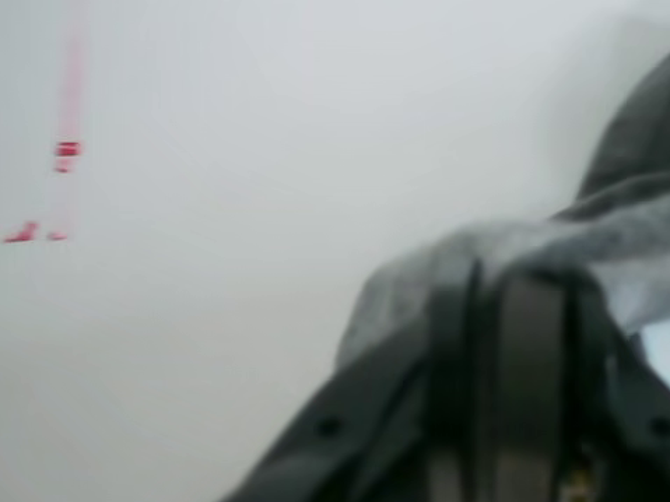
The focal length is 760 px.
What's the distance from my viewpoint to point column 245, row 21?
14.4 inches
Okay, point column 641, row 42 versus point column 328, row 464: which one's closer to the camera?
point column 328, row 464
Depth to point column 309, row 224, please.
12.7 inches
what depth is point column 648, row 115 at
11.2 inches
